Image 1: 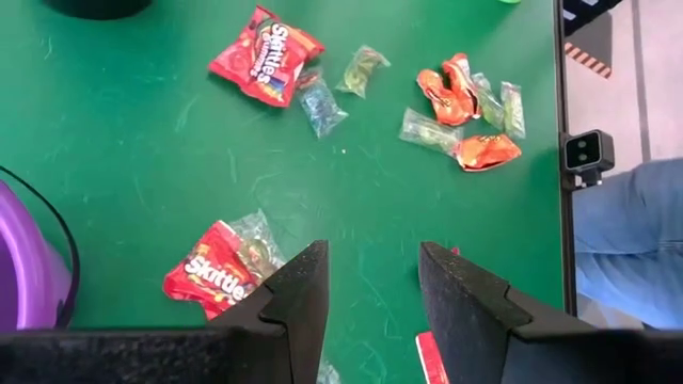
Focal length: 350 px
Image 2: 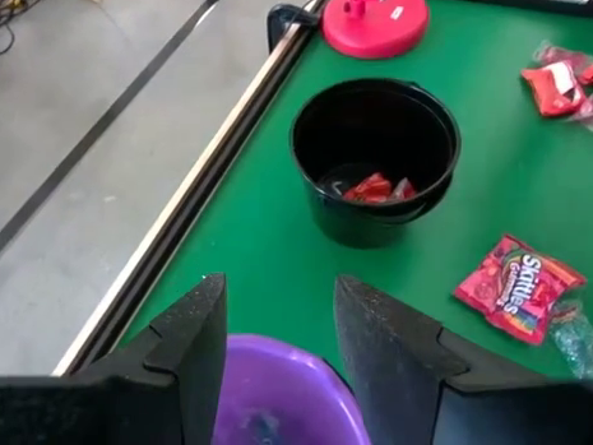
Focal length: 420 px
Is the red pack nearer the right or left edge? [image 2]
right
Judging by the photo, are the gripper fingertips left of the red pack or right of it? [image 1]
right
